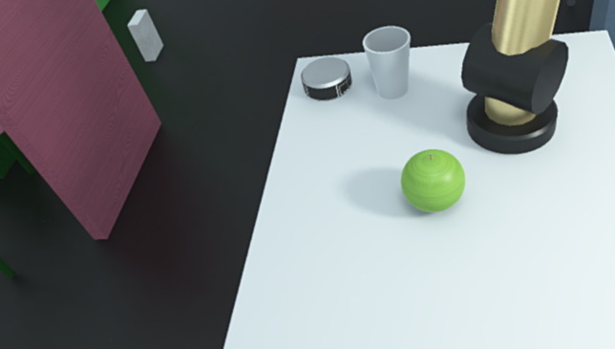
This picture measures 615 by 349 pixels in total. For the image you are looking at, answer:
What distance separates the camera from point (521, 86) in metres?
0.692

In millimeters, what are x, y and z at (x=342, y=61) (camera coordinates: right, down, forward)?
(60, -193, 959)

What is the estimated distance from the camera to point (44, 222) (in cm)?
215.8

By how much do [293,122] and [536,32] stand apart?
0.405 meters

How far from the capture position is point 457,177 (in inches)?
27.12

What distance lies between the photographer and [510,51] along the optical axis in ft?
2.282

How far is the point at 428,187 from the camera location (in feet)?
2.244

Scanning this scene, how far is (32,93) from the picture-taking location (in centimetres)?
171.5

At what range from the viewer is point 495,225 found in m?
0.698

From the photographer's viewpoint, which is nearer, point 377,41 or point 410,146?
point 410,146

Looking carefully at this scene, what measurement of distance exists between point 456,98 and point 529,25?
0.223 m

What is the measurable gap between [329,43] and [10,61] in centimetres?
137.3

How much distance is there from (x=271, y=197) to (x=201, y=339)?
97.5cm

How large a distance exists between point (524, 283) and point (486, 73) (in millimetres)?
275

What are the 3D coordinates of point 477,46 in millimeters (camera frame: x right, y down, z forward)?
(225, -168, 726)

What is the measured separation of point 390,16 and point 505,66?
2.042m

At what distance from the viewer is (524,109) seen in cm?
72.1

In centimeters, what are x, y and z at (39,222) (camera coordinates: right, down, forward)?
(-100.7, 18.2, 216.4)

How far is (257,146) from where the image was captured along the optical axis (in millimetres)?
2196
